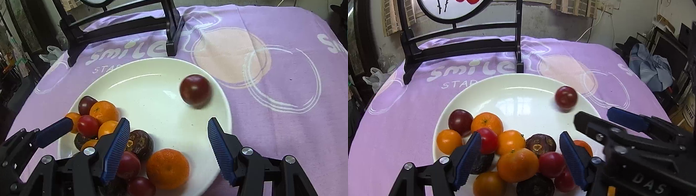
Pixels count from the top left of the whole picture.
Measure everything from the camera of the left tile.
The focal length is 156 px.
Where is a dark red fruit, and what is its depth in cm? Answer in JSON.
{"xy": [195, 91], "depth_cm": 19.1}
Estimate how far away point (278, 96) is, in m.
0.18
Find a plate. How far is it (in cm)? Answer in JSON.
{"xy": [142, 75], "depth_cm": 27.3}
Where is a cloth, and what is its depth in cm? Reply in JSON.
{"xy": [283, 123], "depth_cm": 15.8}
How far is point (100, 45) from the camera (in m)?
0.45
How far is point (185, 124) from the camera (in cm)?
20.0
